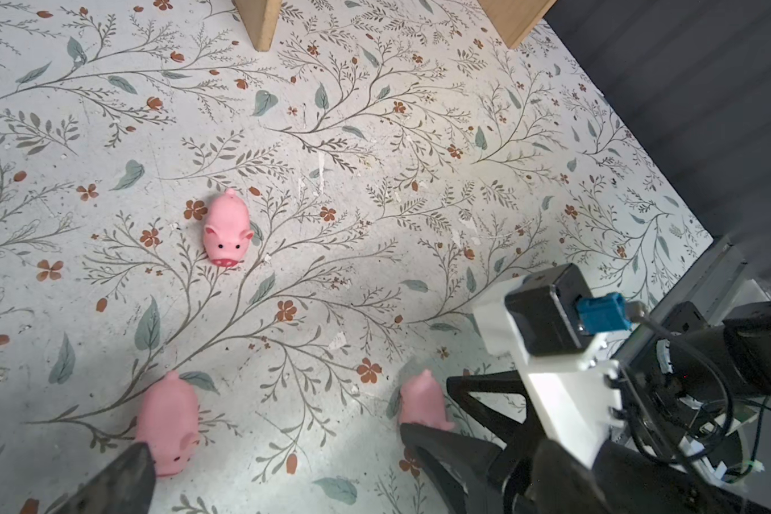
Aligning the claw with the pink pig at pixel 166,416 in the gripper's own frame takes 9 centimetres left and 8 centimetres down.
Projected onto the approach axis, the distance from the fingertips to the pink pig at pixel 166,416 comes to 8 centimetres.
